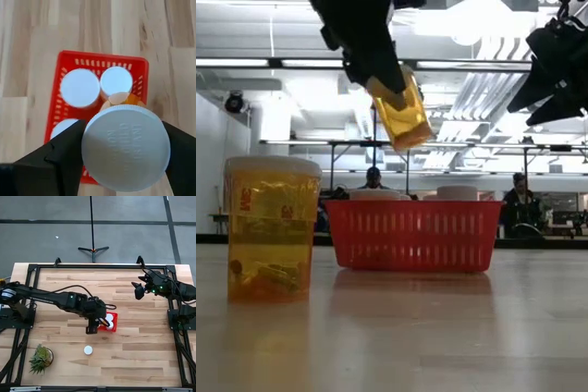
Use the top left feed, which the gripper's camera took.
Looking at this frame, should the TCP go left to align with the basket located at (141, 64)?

No.

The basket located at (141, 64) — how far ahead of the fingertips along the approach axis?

12.6 centimetres.

